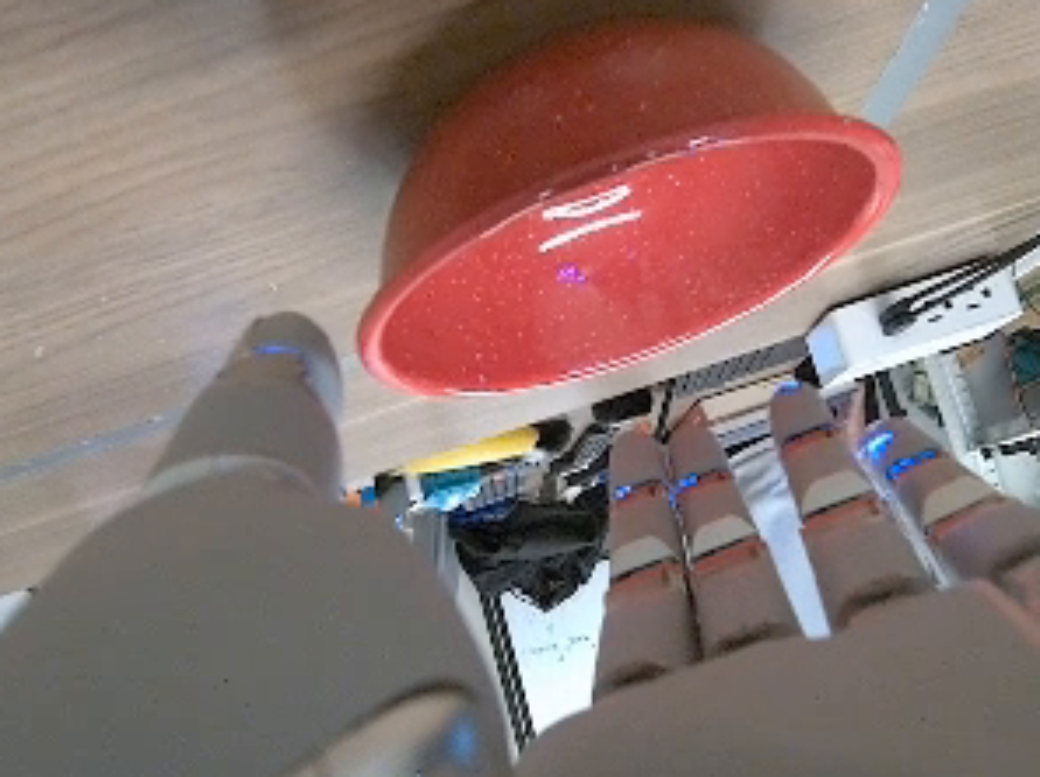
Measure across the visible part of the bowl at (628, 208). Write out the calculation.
True size ≈ 10.7 cm
Edges: (377, 294), (823, 108)
Size in pixels = √((823 - 377)² + (294 - 108)²) = 483 px
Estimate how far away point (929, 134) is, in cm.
33.6
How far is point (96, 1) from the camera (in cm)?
15.0
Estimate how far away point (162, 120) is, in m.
0.185
